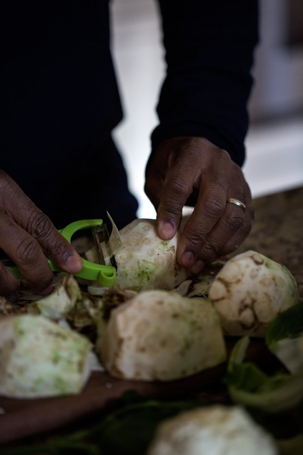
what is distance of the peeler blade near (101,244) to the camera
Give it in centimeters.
78.7 centimeters

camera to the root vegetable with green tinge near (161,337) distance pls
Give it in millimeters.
614 millimeters

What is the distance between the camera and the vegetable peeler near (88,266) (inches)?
29.5 inches

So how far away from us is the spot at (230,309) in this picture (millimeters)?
667 millimeters

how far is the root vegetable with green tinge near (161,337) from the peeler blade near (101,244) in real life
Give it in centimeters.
19.7 centimeters

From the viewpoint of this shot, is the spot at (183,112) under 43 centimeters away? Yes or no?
no

